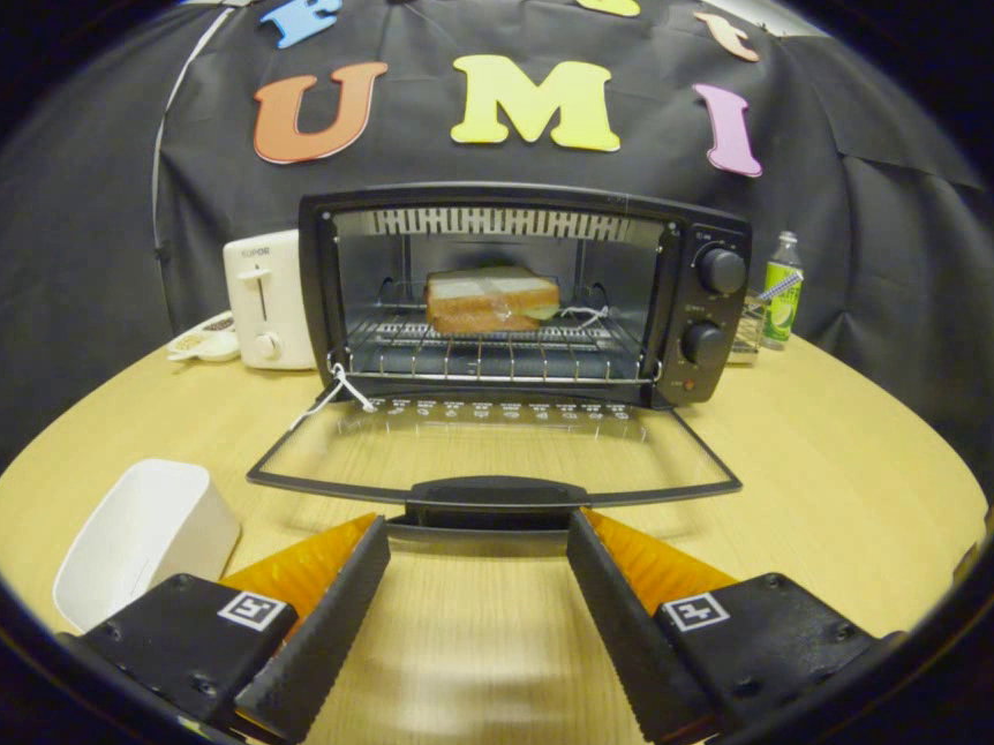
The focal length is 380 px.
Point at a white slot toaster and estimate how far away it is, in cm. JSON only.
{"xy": [265, 298], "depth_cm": 32.6}
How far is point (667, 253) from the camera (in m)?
0.236
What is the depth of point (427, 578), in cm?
16.6
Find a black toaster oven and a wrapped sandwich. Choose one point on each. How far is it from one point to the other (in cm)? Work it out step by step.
Black toaster oven: pixel (712, 300), depth ~ 24.6 cm
Wrapped sandwich: pixel (492, 298), depth ~ 27.9 cm
Difference across the image ~ 16.7 cm
Depth difference = 27.9 - 24.6 = 3.3 cm
Total distance = sqrt(difference across the image**2 + depth difference**2) = sqrt(16.7**2 + 3.3**2) = 17.0 cm
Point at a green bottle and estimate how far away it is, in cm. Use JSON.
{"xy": [782, 291], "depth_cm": 34.0}
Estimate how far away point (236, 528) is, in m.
0.172
